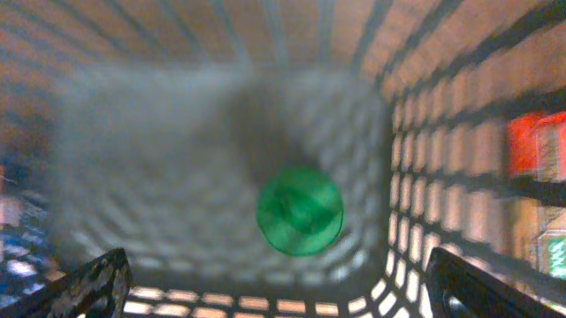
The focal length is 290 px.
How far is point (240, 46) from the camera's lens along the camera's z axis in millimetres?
256

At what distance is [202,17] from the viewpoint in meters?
0.219

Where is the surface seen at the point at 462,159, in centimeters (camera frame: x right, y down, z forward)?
(14.6, 0.1, 22.9)

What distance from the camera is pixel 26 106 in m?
0.302

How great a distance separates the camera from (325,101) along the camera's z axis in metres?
0.291

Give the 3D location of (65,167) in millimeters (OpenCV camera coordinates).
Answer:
(-241, 10, 320)

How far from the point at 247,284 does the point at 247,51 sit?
235 mm

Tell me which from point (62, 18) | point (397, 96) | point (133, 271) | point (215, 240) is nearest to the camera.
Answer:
point (133, 271)

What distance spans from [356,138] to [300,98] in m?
0.070

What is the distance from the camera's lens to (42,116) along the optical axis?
0.319 meters

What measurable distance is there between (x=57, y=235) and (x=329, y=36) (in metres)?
0.362

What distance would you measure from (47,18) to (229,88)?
0.155 m

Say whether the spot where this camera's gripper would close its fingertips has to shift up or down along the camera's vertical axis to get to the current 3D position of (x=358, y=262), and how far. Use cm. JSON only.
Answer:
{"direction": "down", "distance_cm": 7.1}

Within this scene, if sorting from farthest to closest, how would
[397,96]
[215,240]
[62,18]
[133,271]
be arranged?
[215,240] > [397,96] > [62,18] > [133,271]

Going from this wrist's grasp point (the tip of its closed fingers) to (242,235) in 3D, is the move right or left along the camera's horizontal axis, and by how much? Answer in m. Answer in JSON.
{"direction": "left", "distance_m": 0.039}

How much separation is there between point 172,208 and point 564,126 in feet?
1.279

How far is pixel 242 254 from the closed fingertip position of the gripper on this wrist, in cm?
22.1

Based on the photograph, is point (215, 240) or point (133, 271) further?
point (215, 240)

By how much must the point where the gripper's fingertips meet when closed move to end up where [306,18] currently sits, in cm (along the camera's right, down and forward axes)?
(2.1, -14.5, 13.0)

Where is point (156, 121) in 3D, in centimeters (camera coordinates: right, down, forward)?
(-13.4, -4.0, 30.8)

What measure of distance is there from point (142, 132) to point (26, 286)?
0.748 ft

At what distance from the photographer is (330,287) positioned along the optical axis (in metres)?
0.292

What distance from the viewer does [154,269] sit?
1.024ft

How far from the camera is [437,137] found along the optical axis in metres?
0.243

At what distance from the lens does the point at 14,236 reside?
0.316 m

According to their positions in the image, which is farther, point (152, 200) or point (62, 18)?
point (152, 200)

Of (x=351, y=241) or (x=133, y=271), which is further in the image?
(x=351, y=241)
